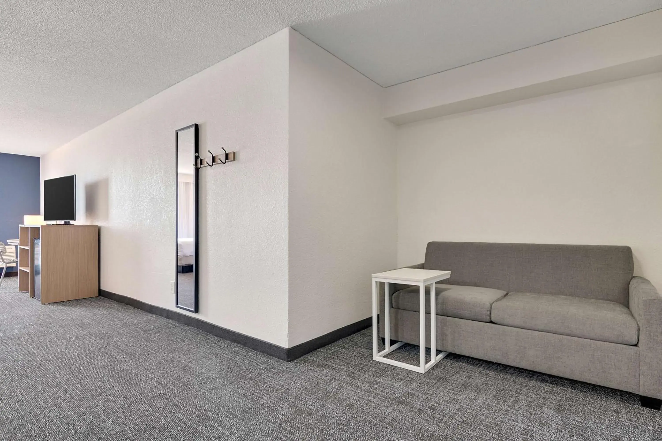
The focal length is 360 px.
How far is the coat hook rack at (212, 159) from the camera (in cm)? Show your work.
Edges: (194, 162), (235, 153)
Real span ≈ 37.0 cm
Span in pixels = √((235 - 194)² + (162 - 153)²) = 42 px
Depth = focal length × real span / span in pixels = 360 × 37.0 / 42 = 317.1 cm
